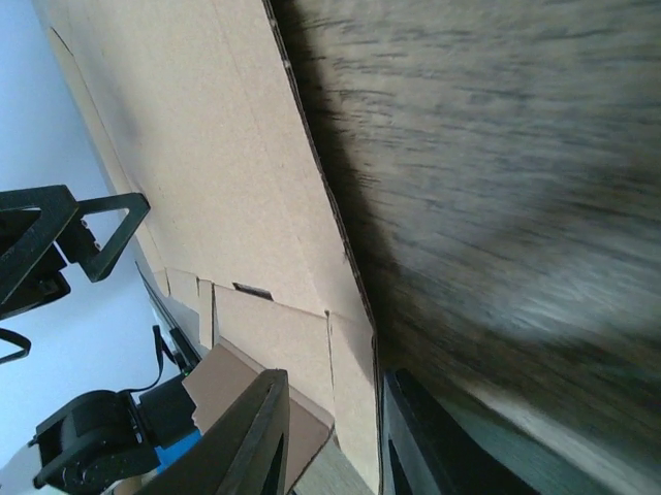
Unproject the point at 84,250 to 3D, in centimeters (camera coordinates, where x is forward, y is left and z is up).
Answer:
(30.7, 18.8, -0.2)

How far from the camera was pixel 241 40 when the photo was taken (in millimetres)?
101

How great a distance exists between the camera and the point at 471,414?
8.4 cm

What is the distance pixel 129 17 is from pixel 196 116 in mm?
65

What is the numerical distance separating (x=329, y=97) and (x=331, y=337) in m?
0.070

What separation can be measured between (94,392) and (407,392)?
429mm

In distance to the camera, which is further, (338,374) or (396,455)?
(338,374)

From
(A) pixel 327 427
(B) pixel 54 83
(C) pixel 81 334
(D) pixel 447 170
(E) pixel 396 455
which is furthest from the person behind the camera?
(C) pixel 81 334

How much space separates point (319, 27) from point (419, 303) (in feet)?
0.191

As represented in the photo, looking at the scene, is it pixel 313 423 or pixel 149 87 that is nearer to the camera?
pixel 313 423

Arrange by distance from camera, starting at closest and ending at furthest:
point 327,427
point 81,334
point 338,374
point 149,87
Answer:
point 338,374 → point 327,427 → point 149,87 → point 81,334

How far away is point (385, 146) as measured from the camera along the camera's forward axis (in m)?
0.075

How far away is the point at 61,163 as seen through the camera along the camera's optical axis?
55.8 cm

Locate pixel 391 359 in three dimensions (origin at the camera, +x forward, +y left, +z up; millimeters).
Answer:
(103, -16, -29)

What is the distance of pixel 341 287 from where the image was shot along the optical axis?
10.5 centimetres

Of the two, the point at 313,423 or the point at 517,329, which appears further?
the point at 313,423

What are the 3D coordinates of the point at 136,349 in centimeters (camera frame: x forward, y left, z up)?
(71.8, 34.4, -18.3)

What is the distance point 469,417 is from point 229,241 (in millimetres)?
125

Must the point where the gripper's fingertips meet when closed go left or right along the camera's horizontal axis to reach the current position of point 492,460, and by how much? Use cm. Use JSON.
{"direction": "right", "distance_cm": 2.2}

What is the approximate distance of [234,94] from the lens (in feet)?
0.385

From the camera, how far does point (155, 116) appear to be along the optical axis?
20.2 centimetres

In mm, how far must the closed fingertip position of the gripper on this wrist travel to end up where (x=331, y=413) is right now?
61

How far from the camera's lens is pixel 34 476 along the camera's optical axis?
348 mm

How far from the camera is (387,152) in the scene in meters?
0.075

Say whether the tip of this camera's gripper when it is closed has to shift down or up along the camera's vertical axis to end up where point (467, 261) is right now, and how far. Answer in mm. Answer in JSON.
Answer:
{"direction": "up", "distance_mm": 32}

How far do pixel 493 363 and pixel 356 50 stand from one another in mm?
62

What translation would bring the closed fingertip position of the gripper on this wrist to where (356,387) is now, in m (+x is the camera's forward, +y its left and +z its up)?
(0.018, -0.006, -0.005)
